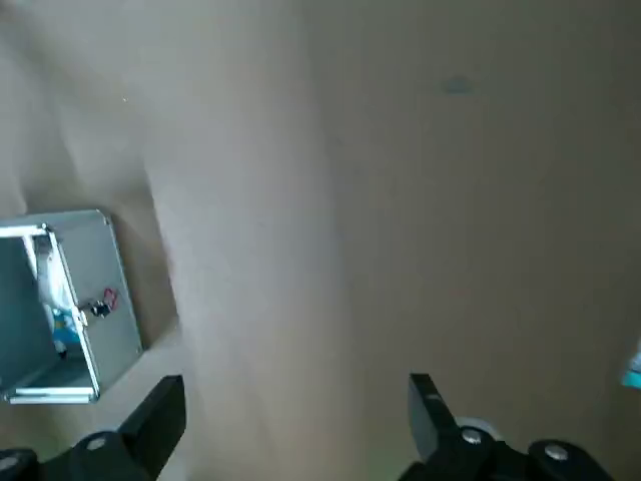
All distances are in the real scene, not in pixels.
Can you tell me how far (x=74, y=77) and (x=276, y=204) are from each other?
12.88 inches

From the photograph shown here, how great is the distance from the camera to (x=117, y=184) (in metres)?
0.56

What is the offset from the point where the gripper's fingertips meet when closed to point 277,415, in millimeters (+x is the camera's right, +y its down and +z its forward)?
(-65, 234, 489)

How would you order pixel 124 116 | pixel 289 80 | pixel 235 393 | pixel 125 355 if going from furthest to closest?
pixel 235 393, pixel 125 355, pixel 124 116, pixel 289 80

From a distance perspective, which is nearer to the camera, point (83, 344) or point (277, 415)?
point (83, 344)

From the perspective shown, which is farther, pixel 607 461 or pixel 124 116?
pixel 607 461

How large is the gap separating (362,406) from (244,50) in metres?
0.55

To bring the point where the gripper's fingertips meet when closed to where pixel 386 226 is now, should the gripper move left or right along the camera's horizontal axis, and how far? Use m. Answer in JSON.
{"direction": "right", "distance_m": 0.097}

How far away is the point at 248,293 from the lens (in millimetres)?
588

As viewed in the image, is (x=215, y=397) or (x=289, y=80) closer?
(x=289, y=80)

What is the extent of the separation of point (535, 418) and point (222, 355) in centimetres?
49.7

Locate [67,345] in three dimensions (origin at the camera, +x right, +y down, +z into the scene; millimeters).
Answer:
(-425, 172, 642)

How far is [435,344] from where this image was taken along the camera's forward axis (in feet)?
1.89

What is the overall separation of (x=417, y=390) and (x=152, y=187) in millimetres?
529

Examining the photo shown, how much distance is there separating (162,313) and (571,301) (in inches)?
23.88

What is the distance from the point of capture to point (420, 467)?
0.08 m

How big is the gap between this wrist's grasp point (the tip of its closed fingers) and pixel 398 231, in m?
0.40

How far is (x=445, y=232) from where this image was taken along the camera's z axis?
0.53m

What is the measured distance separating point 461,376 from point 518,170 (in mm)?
311

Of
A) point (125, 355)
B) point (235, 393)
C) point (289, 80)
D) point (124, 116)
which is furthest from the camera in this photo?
point (235, 393)

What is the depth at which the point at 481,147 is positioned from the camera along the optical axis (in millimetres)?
495

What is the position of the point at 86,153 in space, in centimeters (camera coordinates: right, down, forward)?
(-34.0, -12.8, 55.6)

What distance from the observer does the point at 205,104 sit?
1.700ft

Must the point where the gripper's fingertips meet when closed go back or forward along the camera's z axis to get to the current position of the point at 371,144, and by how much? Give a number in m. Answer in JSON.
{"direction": "forward", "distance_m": 0.353}

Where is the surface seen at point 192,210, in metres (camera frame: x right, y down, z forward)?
(-0.187, -0.045, 0.561)

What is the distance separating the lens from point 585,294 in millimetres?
531

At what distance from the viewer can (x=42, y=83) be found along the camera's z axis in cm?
53.5
